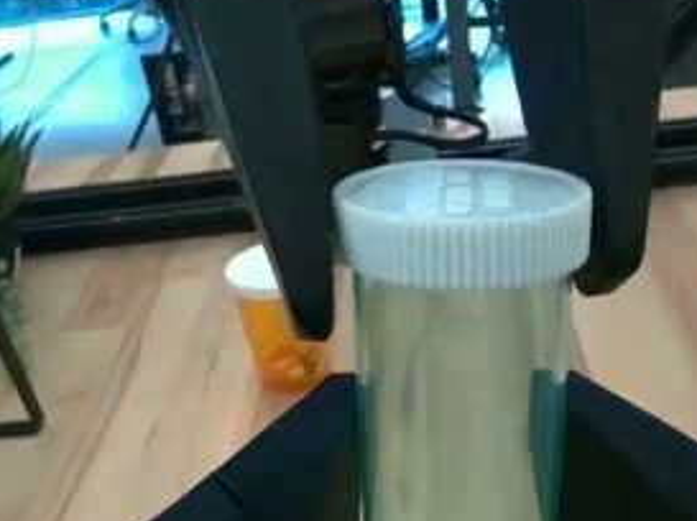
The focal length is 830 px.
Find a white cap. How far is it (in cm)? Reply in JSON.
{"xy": [458, 223], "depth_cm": 7.4}
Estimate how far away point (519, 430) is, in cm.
8.3
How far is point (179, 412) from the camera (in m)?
0.423
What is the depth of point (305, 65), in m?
0.086
